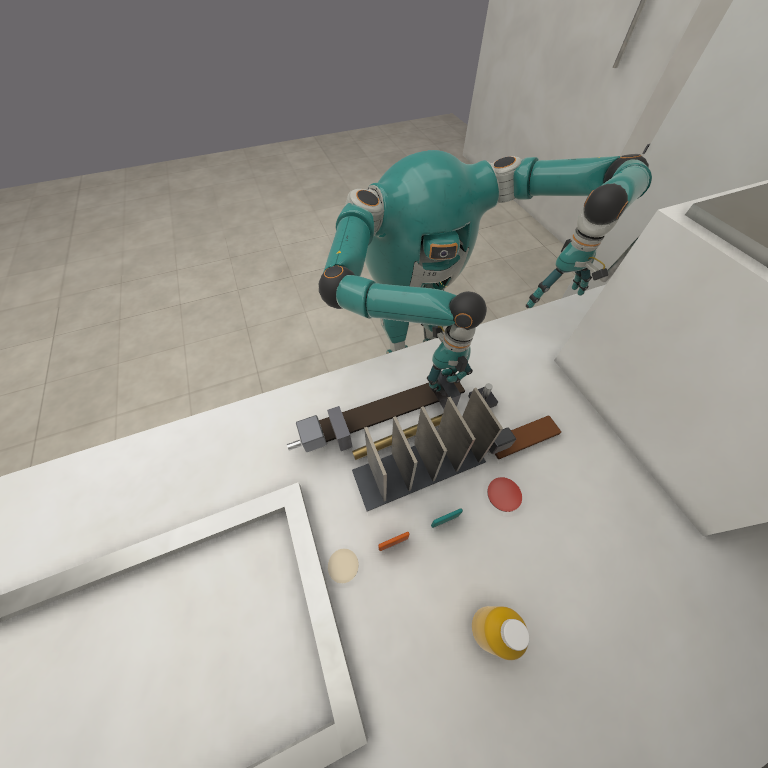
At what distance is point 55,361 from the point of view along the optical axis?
211.9cm

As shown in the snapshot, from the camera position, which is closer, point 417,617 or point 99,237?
point 417,617

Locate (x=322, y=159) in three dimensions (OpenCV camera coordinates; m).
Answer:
(-0.651, -2.378, 3.585)

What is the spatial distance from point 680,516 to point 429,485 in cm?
54.4

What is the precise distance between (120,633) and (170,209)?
11.456ft

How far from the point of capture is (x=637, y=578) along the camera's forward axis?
670mm

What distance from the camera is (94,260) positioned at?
266.4 centimetres

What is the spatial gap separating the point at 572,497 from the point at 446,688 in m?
0.449

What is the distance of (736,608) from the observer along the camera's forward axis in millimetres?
643

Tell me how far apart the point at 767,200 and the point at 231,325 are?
2.399 meters

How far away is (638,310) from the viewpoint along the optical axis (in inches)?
27.15

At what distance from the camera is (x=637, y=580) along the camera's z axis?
0.669m

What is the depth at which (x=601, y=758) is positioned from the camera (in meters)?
0.535

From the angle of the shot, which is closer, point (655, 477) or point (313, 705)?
point (313, 705)

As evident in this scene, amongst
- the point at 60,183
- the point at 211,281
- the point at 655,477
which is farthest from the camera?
the point at 60,183

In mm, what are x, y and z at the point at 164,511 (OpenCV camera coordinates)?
(-481, 279, 741)

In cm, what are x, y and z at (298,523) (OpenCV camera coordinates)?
(-17.8, 29.0, 70.4)

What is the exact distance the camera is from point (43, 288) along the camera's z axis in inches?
97.92

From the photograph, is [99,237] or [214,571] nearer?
[214,571]

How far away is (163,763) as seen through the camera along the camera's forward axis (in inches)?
20.96

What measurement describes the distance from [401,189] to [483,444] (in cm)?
73.0

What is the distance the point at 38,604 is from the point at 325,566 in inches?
21.04

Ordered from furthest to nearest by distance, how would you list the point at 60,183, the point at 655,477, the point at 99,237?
the point at 60,183
the point at 99,237
the point at 655,477
